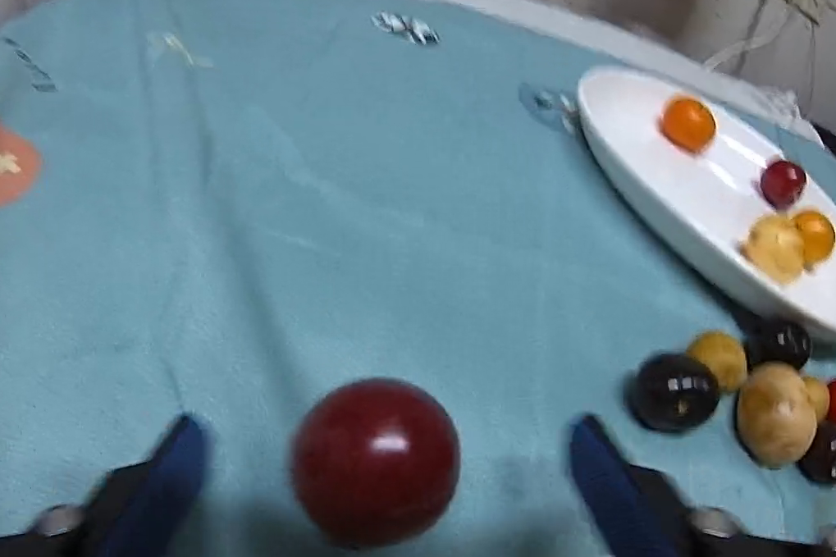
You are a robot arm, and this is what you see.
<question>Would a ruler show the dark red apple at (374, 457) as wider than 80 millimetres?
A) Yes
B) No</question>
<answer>B)</answer>
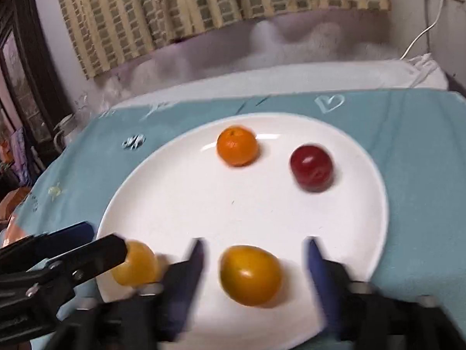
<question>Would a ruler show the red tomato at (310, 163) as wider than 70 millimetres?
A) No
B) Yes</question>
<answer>A)</answer>
